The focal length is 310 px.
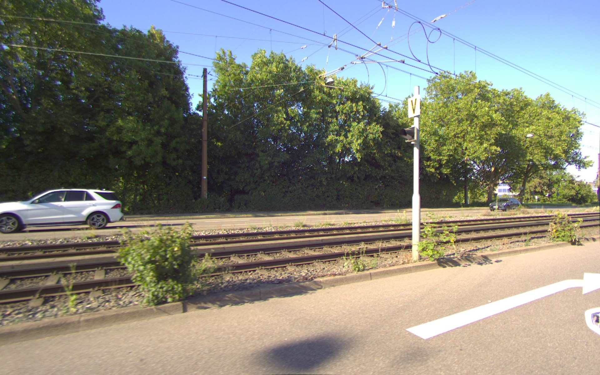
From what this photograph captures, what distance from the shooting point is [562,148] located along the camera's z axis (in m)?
46.5

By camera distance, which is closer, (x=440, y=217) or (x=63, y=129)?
(x=440, y=217)

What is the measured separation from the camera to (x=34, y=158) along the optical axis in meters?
20.0

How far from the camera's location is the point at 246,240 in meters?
9.03

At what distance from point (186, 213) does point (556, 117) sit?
59.9 metres

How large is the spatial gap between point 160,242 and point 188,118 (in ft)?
62.9

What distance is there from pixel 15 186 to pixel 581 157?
74518mm

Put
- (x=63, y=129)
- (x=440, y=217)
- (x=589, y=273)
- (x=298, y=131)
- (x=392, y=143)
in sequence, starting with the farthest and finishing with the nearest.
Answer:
1. (x=392, y=143)
2. (x=298, y=131)
3. (x=63, y=129)
4. (x=440, y=217)
5. (x=589, y=273)

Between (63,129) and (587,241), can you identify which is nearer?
(587,241)

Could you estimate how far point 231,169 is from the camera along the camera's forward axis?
95.5 feet

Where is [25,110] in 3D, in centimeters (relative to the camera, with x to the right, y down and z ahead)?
(-1789, -491, 1991)

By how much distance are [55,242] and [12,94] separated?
1734 cm

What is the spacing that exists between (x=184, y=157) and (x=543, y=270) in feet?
81.5

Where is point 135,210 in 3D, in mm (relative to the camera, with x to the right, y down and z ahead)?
(-7769, 923, 14310)

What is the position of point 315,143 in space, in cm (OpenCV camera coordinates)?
(146, -478, 3306)

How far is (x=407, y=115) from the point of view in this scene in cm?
677

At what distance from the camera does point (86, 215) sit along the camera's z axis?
1329 centimetres

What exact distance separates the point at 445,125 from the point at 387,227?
34296 millimetres

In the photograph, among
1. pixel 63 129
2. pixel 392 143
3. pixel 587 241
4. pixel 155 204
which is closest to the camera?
pixel 587 241

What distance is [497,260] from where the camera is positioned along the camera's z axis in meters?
6.67

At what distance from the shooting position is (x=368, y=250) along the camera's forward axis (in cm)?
766

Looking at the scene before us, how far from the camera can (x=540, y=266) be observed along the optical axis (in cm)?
628

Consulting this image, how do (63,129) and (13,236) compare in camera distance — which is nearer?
(13,236)
